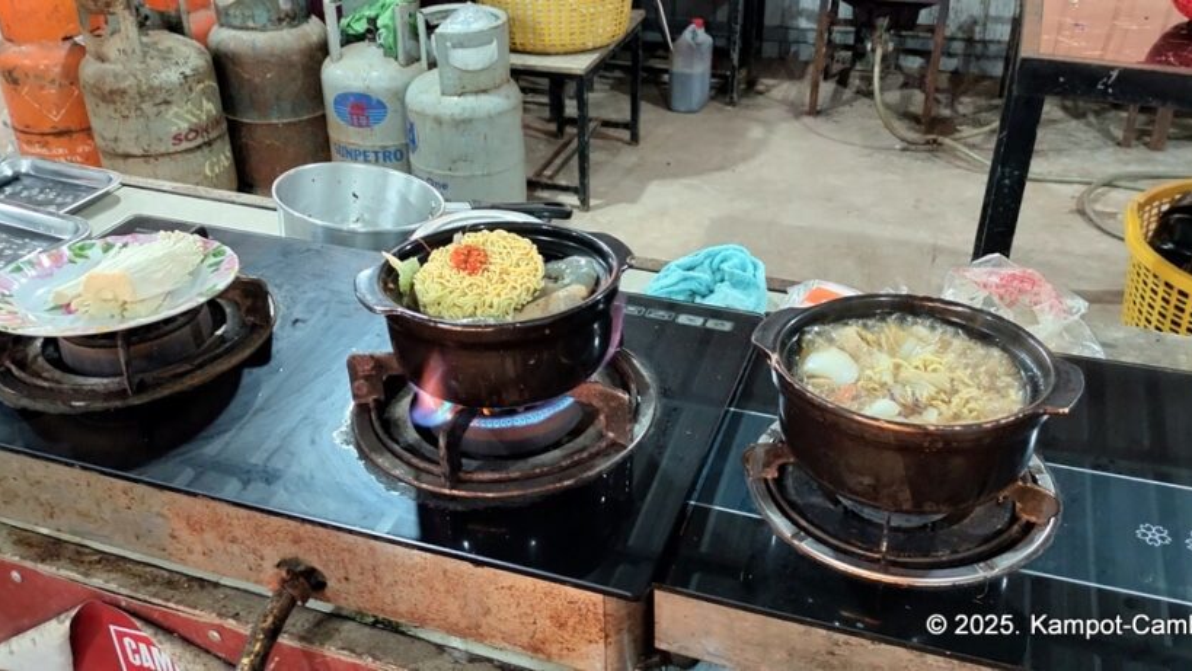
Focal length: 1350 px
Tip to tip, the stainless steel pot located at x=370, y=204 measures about 373 mm.
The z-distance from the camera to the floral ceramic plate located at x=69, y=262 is 1254 mm.
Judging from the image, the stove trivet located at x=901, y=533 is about 206 mm long.
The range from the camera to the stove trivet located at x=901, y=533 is 940 mm.
